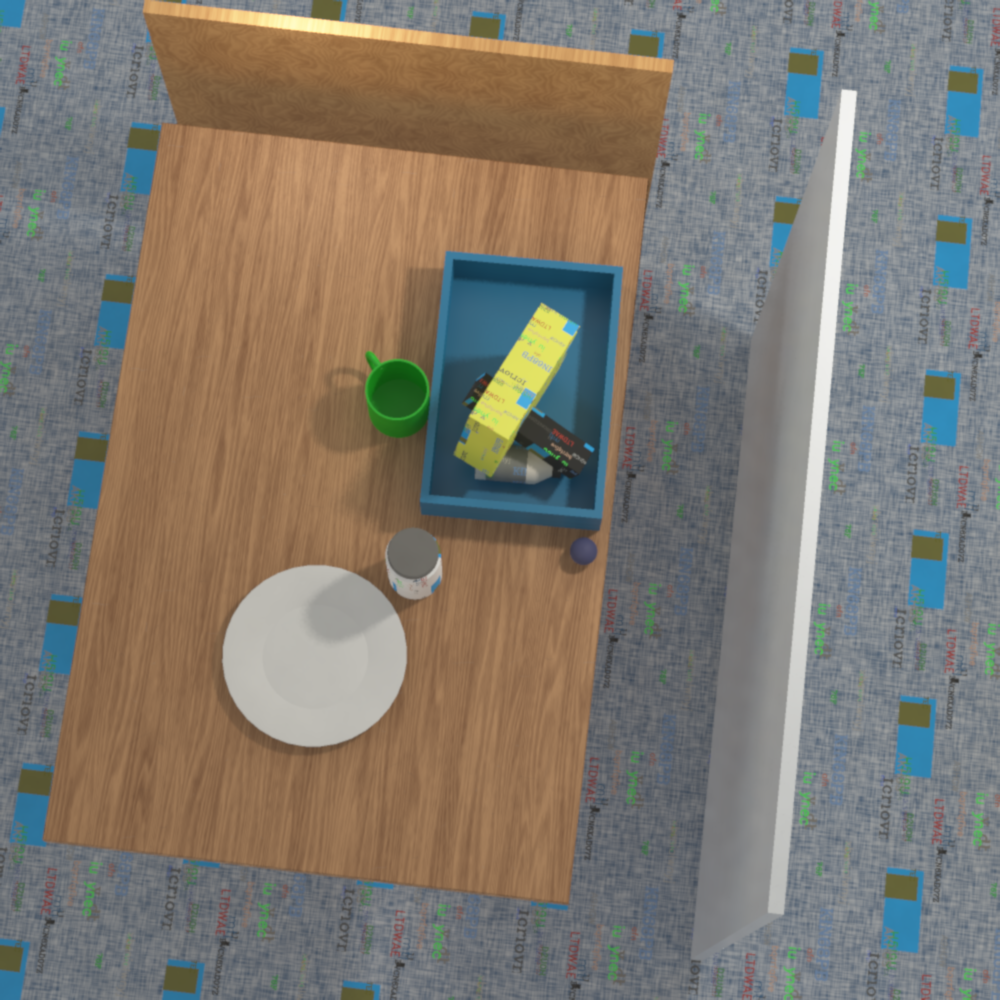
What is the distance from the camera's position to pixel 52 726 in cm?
403.3

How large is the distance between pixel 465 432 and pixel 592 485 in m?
0.246

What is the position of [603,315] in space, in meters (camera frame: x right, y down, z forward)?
(0.154, -0.274, 3.461)

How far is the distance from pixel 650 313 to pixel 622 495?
0.345 m

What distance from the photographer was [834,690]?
406.1 cm

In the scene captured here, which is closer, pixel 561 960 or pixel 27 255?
pixel 561 960

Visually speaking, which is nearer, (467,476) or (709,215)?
(467,476)

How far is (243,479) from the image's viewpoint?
339.8 centimetres

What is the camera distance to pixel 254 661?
3.325 m

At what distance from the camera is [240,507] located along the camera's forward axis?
11.114 feet

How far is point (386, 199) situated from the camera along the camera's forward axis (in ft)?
11.503

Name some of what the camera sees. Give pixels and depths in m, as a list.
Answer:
- mug (397, 396): 3.427 m
- plate (314, 655): 3.331 m

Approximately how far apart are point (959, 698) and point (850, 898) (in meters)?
0.399

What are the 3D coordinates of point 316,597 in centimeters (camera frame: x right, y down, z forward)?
(-26.3, 14.0, 334.9)

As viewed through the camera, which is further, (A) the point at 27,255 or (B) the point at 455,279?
(A) the point at 27,255

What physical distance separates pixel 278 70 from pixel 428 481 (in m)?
0.674

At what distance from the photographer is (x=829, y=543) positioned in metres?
4.125

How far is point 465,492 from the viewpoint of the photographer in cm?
339.3
